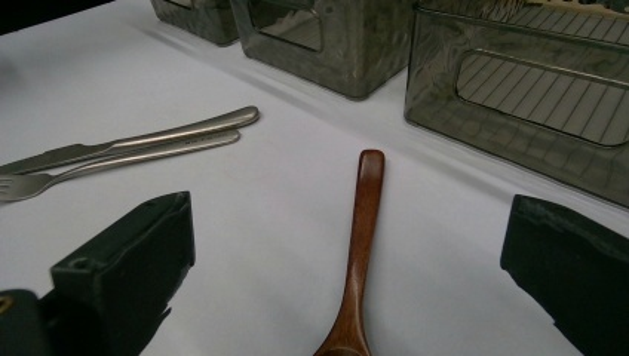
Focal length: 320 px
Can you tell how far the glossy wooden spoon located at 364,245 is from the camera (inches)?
6.2
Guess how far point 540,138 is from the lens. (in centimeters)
17.1
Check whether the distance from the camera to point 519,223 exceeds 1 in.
yes
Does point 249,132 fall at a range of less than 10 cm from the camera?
no
